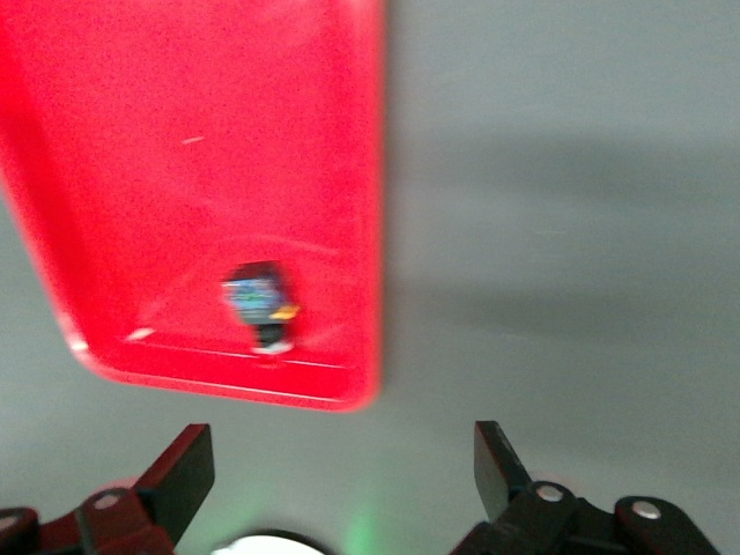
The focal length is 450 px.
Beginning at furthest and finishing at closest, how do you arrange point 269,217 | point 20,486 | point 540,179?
point 20,486
point 269,217
point 540,179

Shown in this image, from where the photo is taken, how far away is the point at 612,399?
1.167 ft

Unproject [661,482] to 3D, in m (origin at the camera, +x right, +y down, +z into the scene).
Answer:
(0.254, 0.176, 0.391)

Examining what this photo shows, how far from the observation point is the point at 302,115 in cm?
28.4

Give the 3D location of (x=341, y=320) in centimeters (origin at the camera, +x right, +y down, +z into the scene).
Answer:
(-2.6, 3.1, 36.1)

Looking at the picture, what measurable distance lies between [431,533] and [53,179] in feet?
1.598

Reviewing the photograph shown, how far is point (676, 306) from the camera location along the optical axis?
30.8 cm

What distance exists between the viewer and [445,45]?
0.828ft

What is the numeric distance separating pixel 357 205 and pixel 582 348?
20.0 cm

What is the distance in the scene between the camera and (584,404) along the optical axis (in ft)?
1.190

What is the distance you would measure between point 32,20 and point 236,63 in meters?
0.134

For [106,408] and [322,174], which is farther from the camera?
[106,408]

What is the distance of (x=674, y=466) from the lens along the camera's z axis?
1.245 feet

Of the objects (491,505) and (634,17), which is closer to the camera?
(491,505)

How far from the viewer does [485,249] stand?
1.018 feet

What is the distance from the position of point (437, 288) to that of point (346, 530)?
0.337m

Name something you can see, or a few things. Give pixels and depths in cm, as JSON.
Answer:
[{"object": "shallow red plastic tray", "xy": [174, 117], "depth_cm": 29.9}]

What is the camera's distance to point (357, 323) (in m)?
0.334
